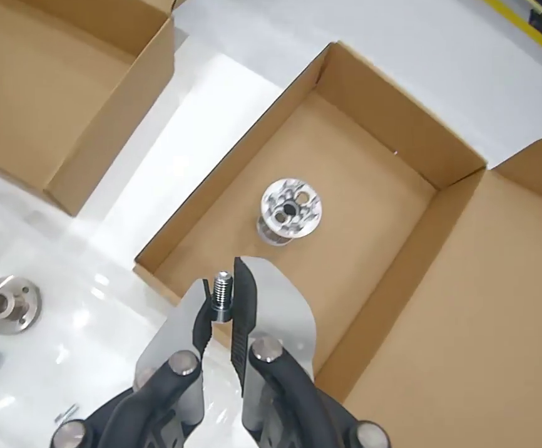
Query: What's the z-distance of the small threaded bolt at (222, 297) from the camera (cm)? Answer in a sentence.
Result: The range from the camera to the small threaded bolt at (222, 297) is 11.3 cm.
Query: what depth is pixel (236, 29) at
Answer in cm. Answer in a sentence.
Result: From the viewpoint of this photo, pixel (236, 29) is 116.6 cm away.
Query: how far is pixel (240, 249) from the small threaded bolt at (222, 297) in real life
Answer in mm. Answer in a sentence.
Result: The small threaded bolt at (222, 297) and pixel (240, 249) sit about 205 mm from each other.
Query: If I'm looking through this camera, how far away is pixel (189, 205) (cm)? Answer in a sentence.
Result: The distance between the lens and pixel (189, 205) is 26.7 cm.
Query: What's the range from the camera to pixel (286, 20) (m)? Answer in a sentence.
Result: Looking through the camera, pixel (286, 20) is about 1.230 m away.
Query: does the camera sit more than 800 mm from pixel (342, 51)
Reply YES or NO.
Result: NO
